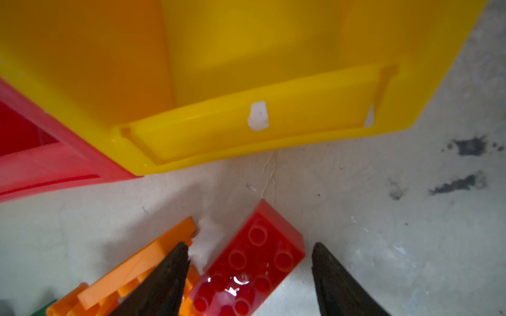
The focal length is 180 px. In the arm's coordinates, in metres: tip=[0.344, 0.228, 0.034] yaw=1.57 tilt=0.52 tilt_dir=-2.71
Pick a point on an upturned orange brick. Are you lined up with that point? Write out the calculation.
Upturned orange brick: pixel (123, 282)
Spot straight below the gripper: (248, 257)
Error right in the image ~ -0.069 m
Error up in the image ~ -0.014 m
Image right, in the arm's axes = (cos(yaw), sin(yaw)) = (cos(1.57), sin(1.57)) = (0.001, 1.000)
Image up, in the arm's axes = (-sin(yaw), cos(yaw)) = (-1.000, 0.001)
Move = error right * image right + error up * image up = -0.069 * (0.001, 1.000) + (-0.014) * (-1.000, 0.001) = (0.014, -0.069) m
New position = tip + move = (0.344, 0.228) + (0.014, -0.069) = (0.358, 0.159) m
Distance to move = sqrt(0.014**2 + (-0.069)**2) = 0.070 m
Lined up (within 0.02 m)? 0.070 >= 0.02, so no
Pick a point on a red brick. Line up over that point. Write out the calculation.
Red brick: pixel (254, 260)
Spot straight below the gripper: (248, 257)
Error right in the image ~ 0.004 m
Error up in the image ~ 0.000 m
Image right, in the arm's axes = (cos(yaw), sin(yaw)) = (cos(1.57), sin(1.57)) = (0.001, 1.000)
Image up, in the arm's axes = (-sin(yaw), cos(yaw)) = (-1.000, 0.001)
Move = error right * image right + error up * image up = 0.004 * (0.001, 1.000) + 0.000 * (-1.000, 0.001) = (0.000, 0.004) m
New position = tip + move = (0.344, 0.228) + (0.000, 0.004) = (0.344, 0.232) m
Distance to move = sqrt(0.000**2 + 0.004**2) = 0.004 m
Already lined up (within 0.02 m)? 0.004 < 0.02, so yes
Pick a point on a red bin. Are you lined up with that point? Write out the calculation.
Red bin: pixel (41, 164)
Spot straight below the gripper: (248, 257)
Error right in the image ~ -0.095 m
Error up in the image ~ 0.048 m
Image right, in the arm's axes = (cos(yaw), sin(yaw)) = (cos(1.57), sin(1.57)) = (0.001, 1.000)
Image up, in the arm's axes = (-sin(yaw), cos(yaw)) = (-1.000, 0.001)
Move = error right * image right + error up * image up = -0.095 * (0.001, 1.000) + 0.048 * (-1.000, 0.001) = (-0.048, -0.095) m
New position = tip + move = (0.344, 0.228) + (-0.048, -0.095) = (0.296, 0.133) m
Distance to move = sqrt((-0.048)**2 + (-0.095)**2) = 0.106 m
Lined up (within 0.02 m)? 0.106 >= 0.02, so no
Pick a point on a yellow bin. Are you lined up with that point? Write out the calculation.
Yellow bin: pixel (246, 131)
Spot straight below the gripper: (248, 257)
Error right in the image ~ 0.006 m
Error up in the image ~ 0.060 m
Image right, in the arm's axes = (cos(yaw), sin(yaw)) = (cos(1.57), sin(1.57)) = (0.001, 1.000)
Image up, in the arm's axes = (-sin(yaw), cos(yaw)) = (-1.000, 0.001)
Move = error right * image right + error up * image up = 0.006 * (0.001, 1.000) + 0.060 * (-1.000, 0.001) = (-0.060, 0.006) m
New position = tip + move = (0.344, 0.228) + (-0.060, 0.006) = (0.284, 0.234) m
Distance to move = sqrt((-0.060)**2 + 0.006**2) = 0.060 m
Lined up (within 0.02 m)? 0.060 >= 0.02, so no
